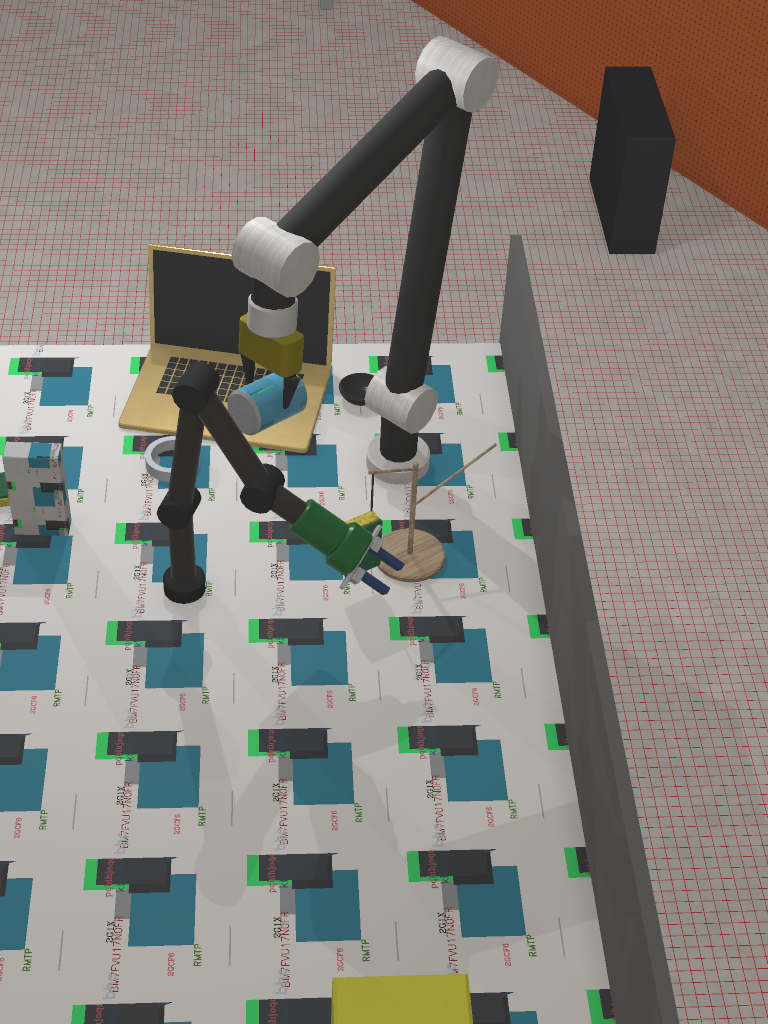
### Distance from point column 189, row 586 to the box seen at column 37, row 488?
0.31m

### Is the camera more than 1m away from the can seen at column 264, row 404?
yes

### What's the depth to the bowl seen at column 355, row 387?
3.15m

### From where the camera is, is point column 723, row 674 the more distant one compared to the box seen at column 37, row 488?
yes

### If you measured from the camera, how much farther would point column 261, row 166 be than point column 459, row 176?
2.35m

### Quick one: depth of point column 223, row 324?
3.16m

